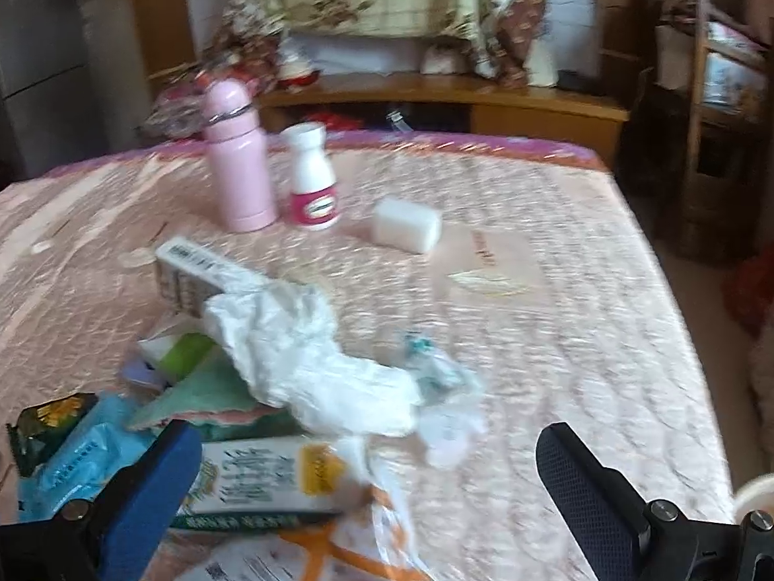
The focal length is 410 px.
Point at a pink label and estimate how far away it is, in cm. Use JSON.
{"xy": [315, 207], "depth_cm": 40.3}
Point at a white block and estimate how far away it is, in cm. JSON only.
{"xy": [405, 225], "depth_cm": 35.7}
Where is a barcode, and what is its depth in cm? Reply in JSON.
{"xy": [187, 268], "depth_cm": 26.1}
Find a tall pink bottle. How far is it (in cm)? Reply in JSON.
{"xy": [236, 154], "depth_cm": 37.7}
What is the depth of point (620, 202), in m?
0.44
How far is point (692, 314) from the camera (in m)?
0.86
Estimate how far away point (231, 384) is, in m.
0.20
